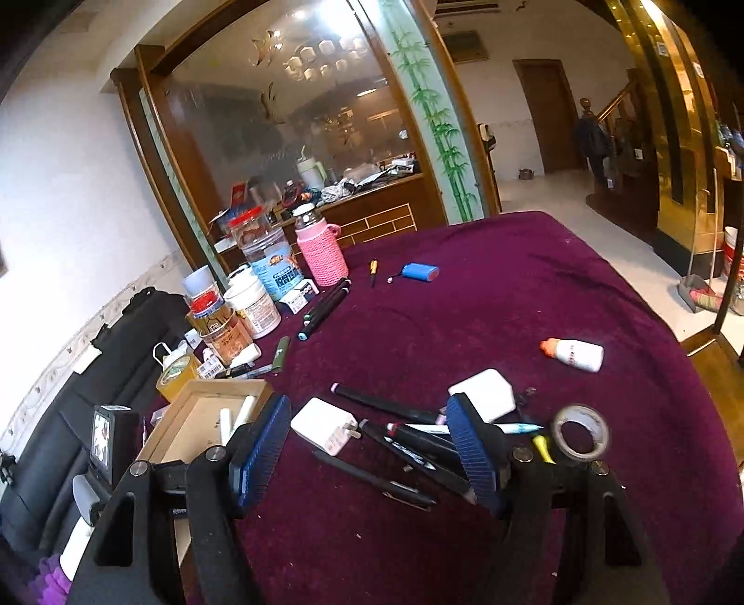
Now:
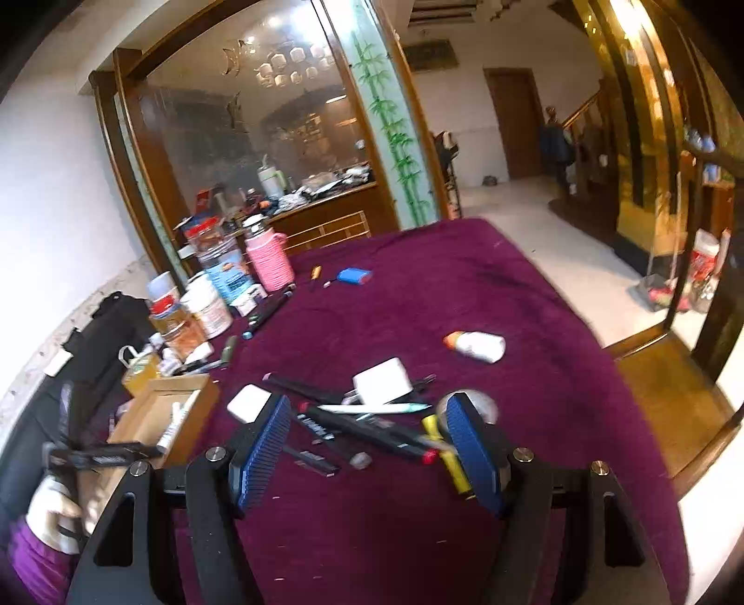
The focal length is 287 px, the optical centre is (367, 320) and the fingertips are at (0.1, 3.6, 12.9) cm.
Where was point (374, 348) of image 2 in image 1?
[459, 356]
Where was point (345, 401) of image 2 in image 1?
[440, 420]
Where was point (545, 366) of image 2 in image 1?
[641, 377]
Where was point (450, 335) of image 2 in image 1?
[546, 342]
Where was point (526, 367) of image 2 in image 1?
[624, 378]
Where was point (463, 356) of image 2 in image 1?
[565, 366]
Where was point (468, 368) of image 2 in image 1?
[568, 379]
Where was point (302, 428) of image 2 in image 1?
[389, 452]
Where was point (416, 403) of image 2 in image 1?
[526, 423]
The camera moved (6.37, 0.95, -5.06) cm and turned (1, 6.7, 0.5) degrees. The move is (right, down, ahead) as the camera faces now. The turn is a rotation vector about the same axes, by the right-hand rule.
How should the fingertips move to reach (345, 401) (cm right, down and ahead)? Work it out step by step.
Match in image 1: (440, 420)
Lens distortion: too large to triangulate
Depth by eye ≈ 30.6 cm
Right of the camera ≈ -2.4 cm
Down from the camera ≈ 9.0 cm
From the fingertips = (right, down, depth) − fingertips = (-2.4, 9.0, 30.6) − (0.1, 3.6, 12.9) = (-2.5, 5.4, 17.7) cm
Would closing now pinch that exact spot? no
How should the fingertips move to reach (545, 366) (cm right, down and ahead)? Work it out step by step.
Match in image 1: (641, 377)
Lens distortion: too large to triangulate
Depth by eye ≈ 26.7 cm
Right of the camera ≈ 19.5 cm
Down from the camera ≈ 5.0 cm
From the fingertips = (right, down, depth) − fingertips = (19.5, 5.0, 26.7) − (0.1, 3.6, 12.9) = (19.4, 1.4, 13.8) cm
Would closing now pinch that exact spot? no
